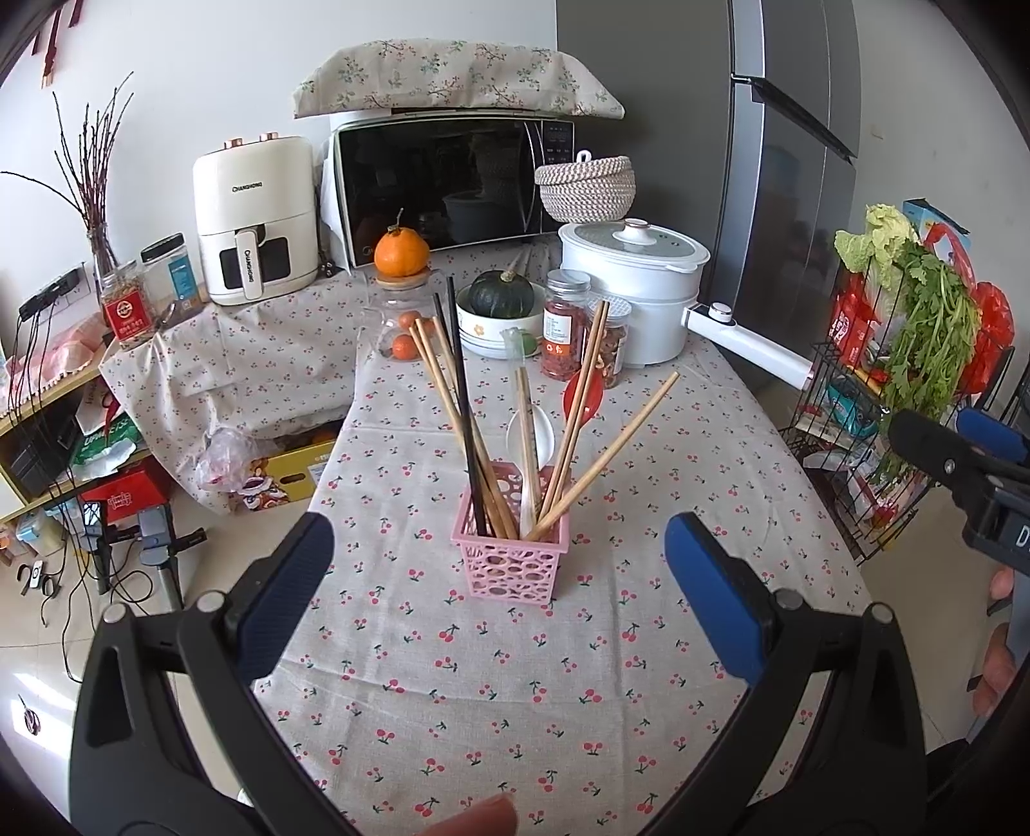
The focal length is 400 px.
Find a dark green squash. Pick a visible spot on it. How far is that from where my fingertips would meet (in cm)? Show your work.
Where the fingertips would meet: pixel (497, 508), depth ≈ 13.1 cm
Dark green squash: pixel (502, 294), depth ≈ 56.3 cm
Ahead = object depth - fingertip depth = 56.3 - 13.1 = 43.2 cm
Right of the fingertips ≈ 0.7 cm
Down from the fingertips ≈ -19.5 cm
Straight-line distance = √(ahead² + right² + down²) = √(43.2² + 0.7² + (-19.5)²) = 47.4 cm
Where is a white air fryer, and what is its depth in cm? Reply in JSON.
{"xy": [252, 190], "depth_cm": 48.4}
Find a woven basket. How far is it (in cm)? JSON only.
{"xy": [588, 190], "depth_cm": 53.1}
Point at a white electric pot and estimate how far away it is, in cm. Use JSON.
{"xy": [649, 265], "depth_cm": 45.9}
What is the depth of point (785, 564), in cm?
29.9
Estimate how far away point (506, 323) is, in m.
0.539
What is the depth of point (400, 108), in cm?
47.7
